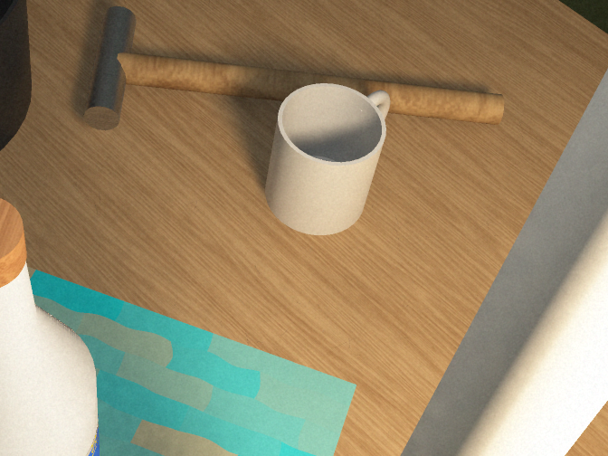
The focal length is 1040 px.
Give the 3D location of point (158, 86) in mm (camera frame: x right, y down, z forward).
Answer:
(-114, -111, 809)

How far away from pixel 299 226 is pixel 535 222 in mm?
501

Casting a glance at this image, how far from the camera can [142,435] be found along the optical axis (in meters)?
0.645

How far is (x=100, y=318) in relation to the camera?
2.264ft

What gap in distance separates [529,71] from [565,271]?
676 millimetres

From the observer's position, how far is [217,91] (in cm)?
81.3

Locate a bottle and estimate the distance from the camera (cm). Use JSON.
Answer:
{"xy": [2, 349], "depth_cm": 39.8}

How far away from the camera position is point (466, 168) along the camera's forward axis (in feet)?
2.675

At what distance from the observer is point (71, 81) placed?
2.662ft

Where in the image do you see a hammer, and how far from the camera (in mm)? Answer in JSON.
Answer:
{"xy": [250, 81], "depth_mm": 808}

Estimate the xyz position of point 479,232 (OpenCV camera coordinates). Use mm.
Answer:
(132, 3, 779)

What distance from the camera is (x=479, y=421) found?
29.5cm

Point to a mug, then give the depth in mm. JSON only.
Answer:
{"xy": [326, 137], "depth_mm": 778}

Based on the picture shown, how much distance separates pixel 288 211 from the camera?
745 mm

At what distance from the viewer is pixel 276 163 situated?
727 mm
